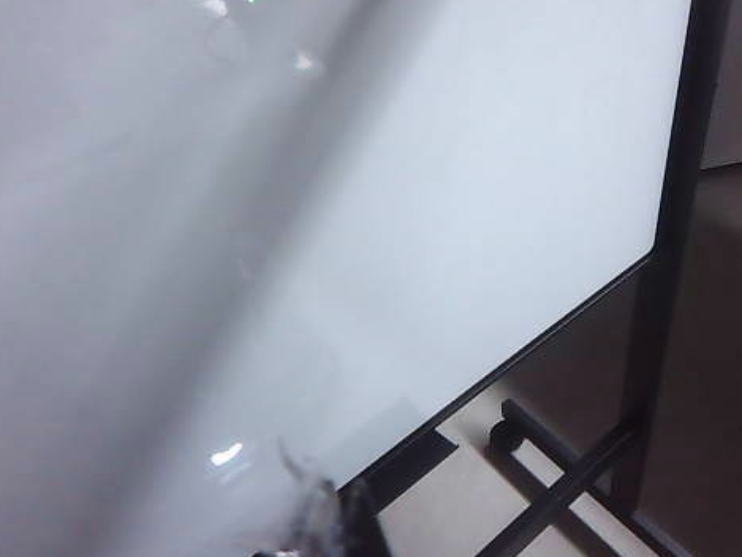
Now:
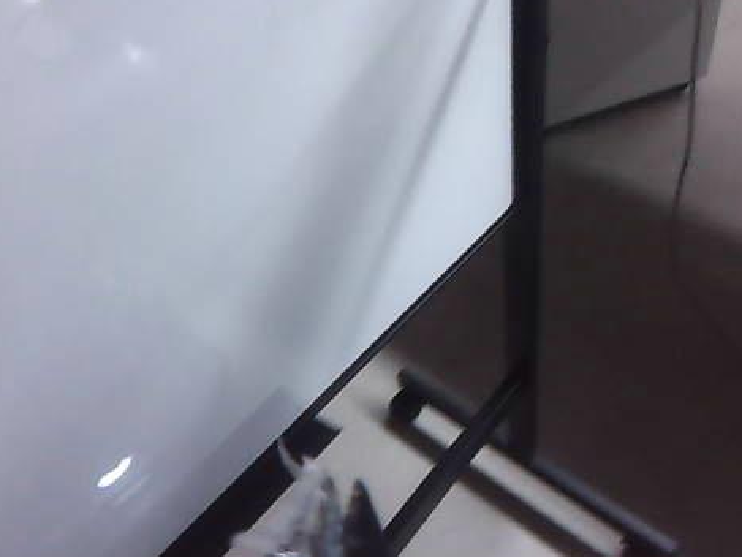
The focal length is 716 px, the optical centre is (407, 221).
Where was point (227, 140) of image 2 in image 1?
[393, 153]
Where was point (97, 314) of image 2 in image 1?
[256, 300]
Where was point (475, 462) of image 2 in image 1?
[573, 508]
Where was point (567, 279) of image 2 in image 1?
[692, 333]
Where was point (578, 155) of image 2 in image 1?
[719, 206]
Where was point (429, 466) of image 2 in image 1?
[524, 504]
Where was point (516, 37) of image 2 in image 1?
[683, 79]
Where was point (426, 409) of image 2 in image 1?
[526, 444]
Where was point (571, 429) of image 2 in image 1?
[680, 492]
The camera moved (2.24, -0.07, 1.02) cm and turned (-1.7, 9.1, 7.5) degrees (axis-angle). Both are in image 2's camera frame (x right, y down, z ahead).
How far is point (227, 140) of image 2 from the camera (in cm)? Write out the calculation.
In image 1: (393, 153)
Lens distortion: small
Corrected for the turn = (393, 153) rotated by (1.7, -9.1, -7.5) degrees = (268, 140)
Disparity in x = 268 − 227 = 41 px
Pixels from centre = 268 − 407 = -139 px
Depth = (focal length × move right − pixels from centre × move ahead) / disparity = (716 × 2.24 − (-139) × 1.02) / 41 = (1603.84 − (-141.78)) / 41 = 1745.62 / 41 = 42.6 cm
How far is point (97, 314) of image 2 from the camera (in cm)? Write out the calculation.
In image 1: (256, 300)
Lens distortion: small
Corrected for the turn = (256, 300) rotated by (1.7, -9.1, -7.5) degrees = (144, 309)
Disparity in x = 144 − 97 = 47 px
Pixels from centre = 144 − 407 = -263 px
Depth = (focal length × move right − pixels from centre × move ahead) / disparity = (716 × 2.24 − (-263) × 1.02) / 47 = (1603.84 − (-268.26)) / 47 = 1872.1 / 47 = 39.8 cm
